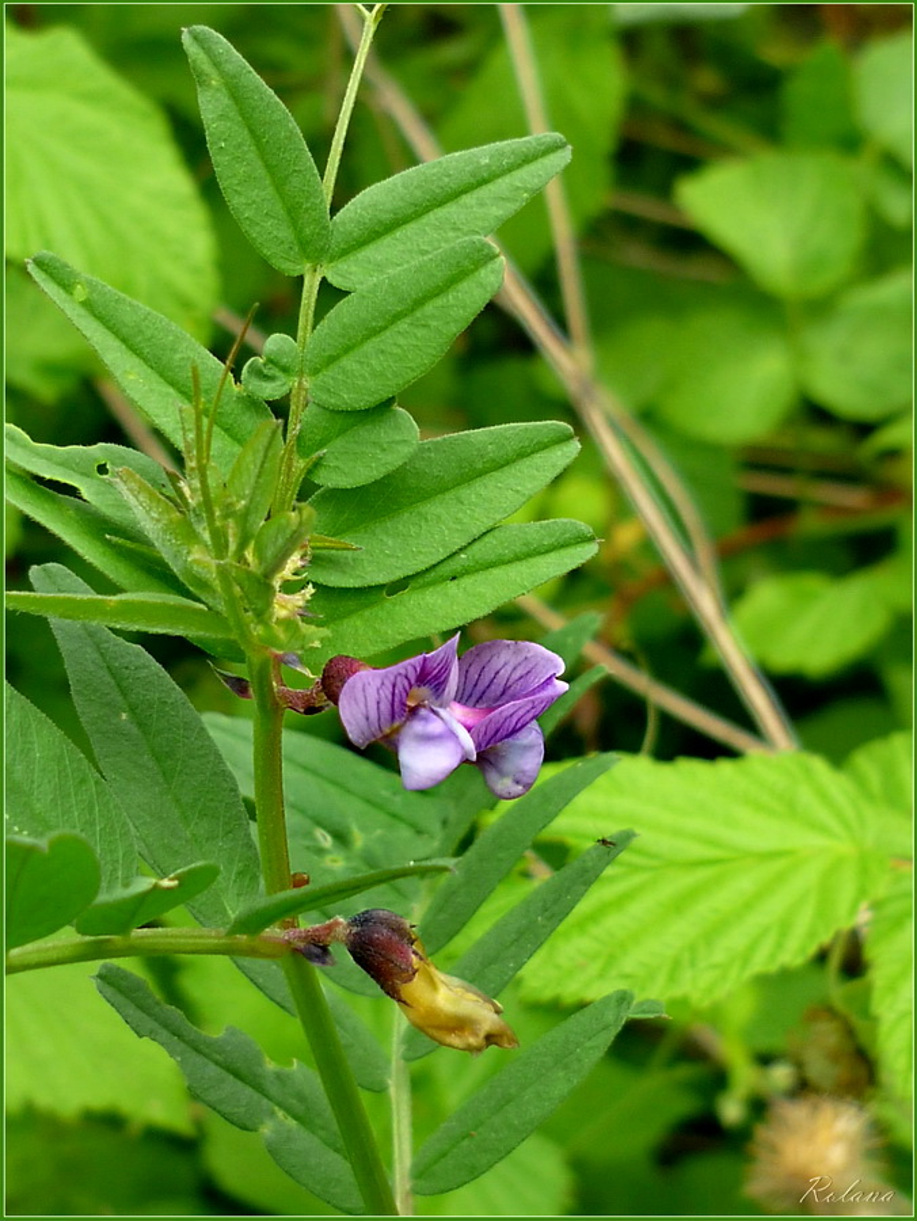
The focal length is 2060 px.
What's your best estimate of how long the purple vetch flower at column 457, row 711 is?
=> Roughly 14 mm.
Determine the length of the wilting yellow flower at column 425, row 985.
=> Roughly 13 mm.
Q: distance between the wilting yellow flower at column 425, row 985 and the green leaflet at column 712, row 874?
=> Roughly 81 mm.
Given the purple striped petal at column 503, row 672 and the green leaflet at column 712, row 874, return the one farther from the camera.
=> The green leaflet.
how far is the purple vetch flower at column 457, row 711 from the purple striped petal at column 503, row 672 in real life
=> Roughly 4 mm.
